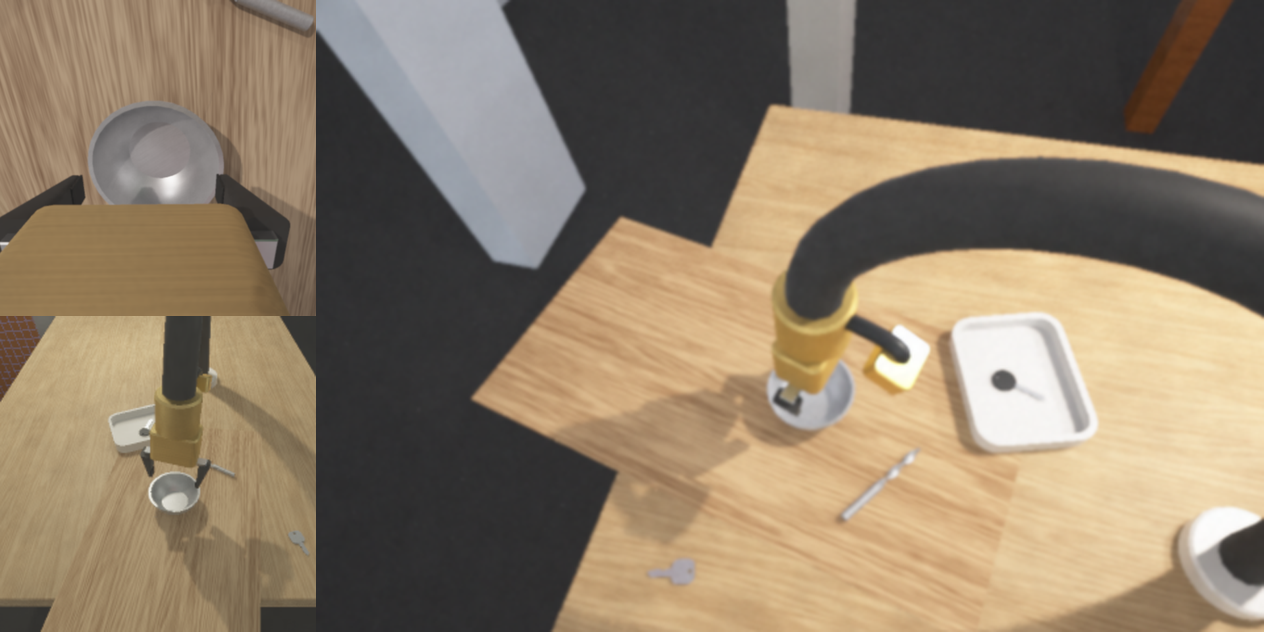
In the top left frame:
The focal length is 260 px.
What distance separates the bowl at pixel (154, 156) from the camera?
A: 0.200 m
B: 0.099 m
A
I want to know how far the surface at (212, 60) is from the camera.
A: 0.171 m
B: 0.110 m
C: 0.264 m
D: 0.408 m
A
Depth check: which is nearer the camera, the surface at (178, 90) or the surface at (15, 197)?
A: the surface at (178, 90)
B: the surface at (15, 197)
A
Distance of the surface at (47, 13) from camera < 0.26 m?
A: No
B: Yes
B
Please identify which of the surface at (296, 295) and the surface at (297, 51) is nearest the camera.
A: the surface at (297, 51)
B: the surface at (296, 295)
A
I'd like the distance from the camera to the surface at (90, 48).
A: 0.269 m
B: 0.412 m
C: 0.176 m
C
